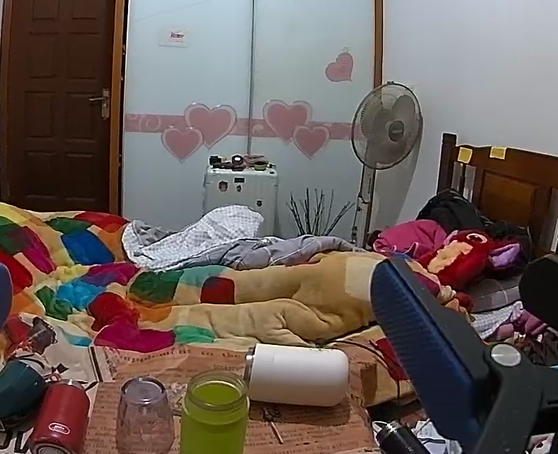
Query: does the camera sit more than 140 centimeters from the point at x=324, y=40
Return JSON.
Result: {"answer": true}
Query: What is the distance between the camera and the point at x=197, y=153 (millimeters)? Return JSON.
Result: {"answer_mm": 2372}
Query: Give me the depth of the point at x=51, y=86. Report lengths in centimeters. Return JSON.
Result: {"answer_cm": 257.3}
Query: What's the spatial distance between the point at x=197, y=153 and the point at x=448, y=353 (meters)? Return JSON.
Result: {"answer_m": 2.371}
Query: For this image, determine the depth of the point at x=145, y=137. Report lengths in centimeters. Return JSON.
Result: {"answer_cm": 227.8}
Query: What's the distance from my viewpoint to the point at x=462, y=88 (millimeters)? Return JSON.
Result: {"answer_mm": 1777}
